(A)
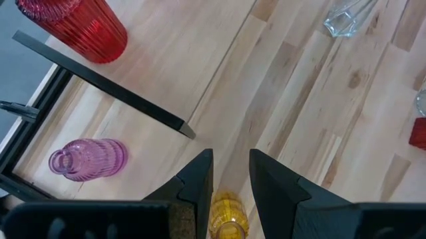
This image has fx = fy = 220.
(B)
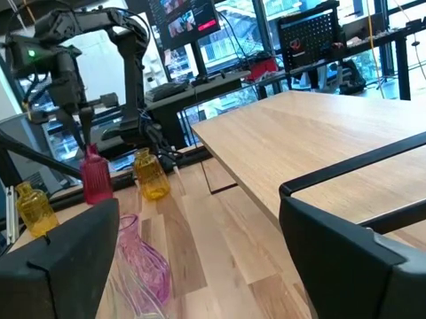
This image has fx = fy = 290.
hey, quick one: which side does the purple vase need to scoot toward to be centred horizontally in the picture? Right.
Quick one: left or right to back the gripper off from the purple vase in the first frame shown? Right.
